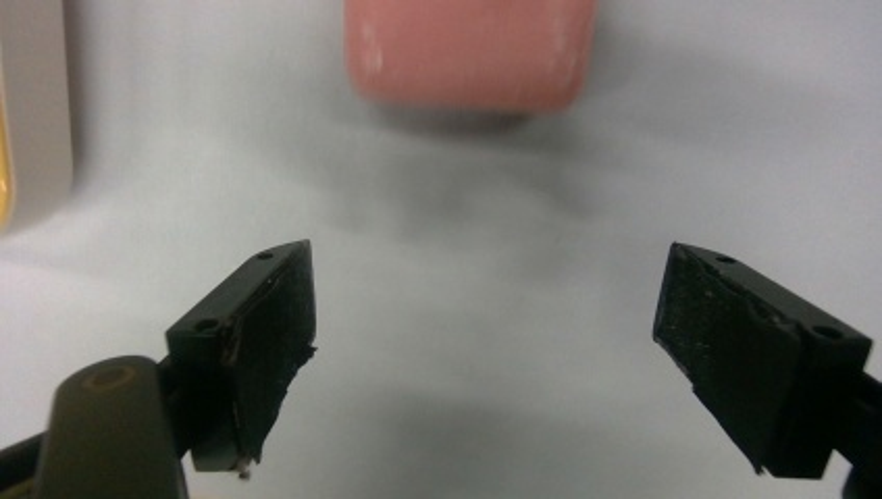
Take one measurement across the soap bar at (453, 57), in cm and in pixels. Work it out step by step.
Physical size ≈ 5.2 cm
Edge pixels: (344, 57), (589, 57)
Size in pixels = 589 - 344 = 245 px
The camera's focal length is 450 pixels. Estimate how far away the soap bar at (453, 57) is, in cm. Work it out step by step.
Distance from the camera = focal length × physical size / size in pixels = 450 × 5.2 / 245 = 9.6 cm
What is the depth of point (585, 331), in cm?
15.1
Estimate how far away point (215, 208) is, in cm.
13.3
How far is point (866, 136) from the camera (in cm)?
13.1
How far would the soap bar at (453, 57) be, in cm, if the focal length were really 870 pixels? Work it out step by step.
Distance from the camera = focal length × physical size / size in pixels = 870 × 5.2 / 245 = 18.5 cm
